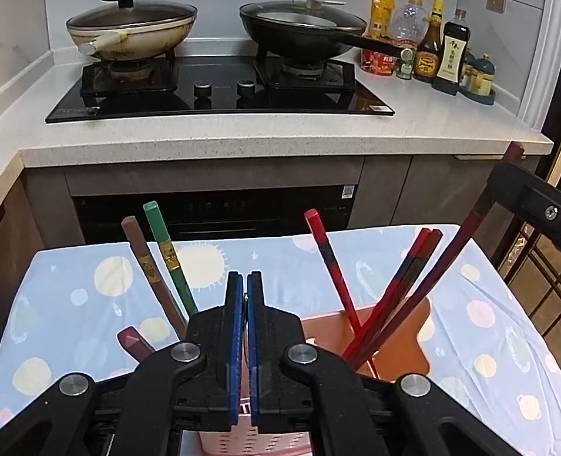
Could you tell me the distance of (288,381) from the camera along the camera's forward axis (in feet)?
0.260

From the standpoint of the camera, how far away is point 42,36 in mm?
802

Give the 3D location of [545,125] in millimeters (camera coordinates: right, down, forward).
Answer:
(812, -275, 844)

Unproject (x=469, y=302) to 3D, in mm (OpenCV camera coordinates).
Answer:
(266, 110, 452)

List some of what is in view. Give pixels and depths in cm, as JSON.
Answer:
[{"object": "stove", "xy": [219, 94], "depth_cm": 74.7}, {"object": "cloth-covered table", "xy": [507, 363], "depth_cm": 37.6}, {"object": "counter", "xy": [244, 140], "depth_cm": 61.5}]

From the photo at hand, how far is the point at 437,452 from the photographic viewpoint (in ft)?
0.175

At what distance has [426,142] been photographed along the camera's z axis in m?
0.706

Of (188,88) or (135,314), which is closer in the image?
(135,314)

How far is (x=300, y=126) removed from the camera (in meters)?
0.670

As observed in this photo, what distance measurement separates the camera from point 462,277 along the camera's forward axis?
0.489 meters

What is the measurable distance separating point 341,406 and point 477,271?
52.8 cm

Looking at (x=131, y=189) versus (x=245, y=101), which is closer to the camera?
(x=131, y=189)

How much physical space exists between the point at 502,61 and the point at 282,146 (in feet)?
2.881

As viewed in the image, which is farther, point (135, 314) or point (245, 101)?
point (245, 101)

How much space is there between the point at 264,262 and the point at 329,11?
2.190ft

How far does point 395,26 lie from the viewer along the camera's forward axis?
1.039m

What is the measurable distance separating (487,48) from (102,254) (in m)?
1.271

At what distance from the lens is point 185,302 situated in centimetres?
19.5
